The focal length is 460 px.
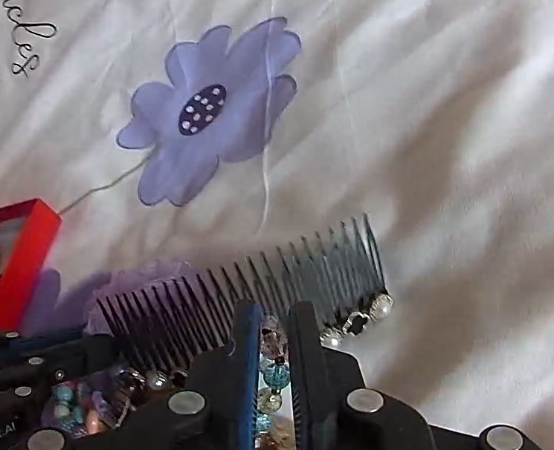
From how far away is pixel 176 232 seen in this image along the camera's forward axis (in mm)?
286

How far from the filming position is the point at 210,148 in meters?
0.31

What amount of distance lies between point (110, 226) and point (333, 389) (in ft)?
0.88

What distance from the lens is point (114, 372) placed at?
0.694ft

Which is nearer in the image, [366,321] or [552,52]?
[366,321]

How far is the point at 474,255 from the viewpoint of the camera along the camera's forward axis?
0.560 ft

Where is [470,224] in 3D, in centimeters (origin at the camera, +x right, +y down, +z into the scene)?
(7.9, 0.1, 17.7)

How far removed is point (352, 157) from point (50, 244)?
22.8 cm

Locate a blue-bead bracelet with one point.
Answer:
(274, 372)

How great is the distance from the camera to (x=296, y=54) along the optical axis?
295mm

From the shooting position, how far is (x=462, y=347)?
0.505 ft

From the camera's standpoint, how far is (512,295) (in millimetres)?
152

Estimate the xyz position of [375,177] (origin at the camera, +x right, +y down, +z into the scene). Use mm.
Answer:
(49, -23, 226)

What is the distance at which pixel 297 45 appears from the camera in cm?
29.8

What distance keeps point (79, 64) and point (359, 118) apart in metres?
0.29

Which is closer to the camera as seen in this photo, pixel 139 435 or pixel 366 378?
pixel 139 435

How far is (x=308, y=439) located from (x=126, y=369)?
0.507ft

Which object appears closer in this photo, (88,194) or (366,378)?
(366,378)
